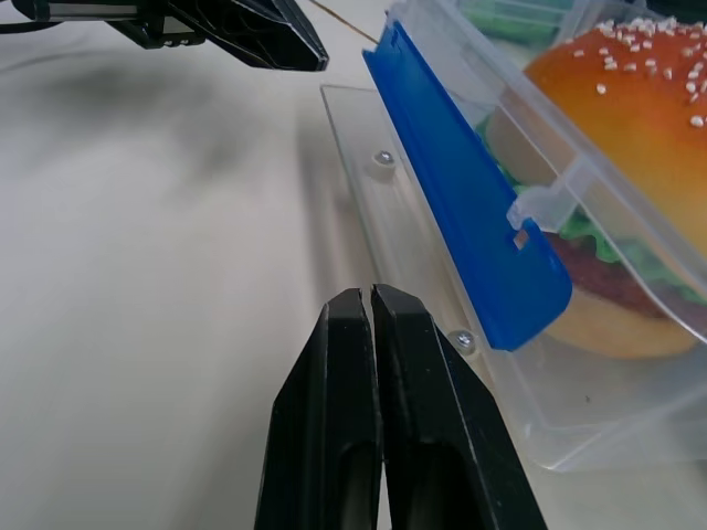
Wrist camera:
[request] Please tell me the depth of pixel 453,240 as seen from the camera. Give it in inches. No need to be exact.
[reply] ~5 inches
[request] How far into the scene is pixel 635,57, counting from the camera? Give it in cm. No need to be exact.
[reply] ~12 centimetres
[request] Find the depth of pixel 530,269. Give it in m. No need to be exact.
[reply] ~0.10 metres
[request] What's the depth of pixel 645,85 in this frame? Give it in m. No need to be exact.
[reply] ~0.12 metres
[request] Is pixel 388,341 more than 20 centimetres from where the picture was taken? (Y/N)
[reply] N
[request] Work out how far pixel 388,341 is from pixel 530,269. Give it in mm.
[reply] ~50 millimetres
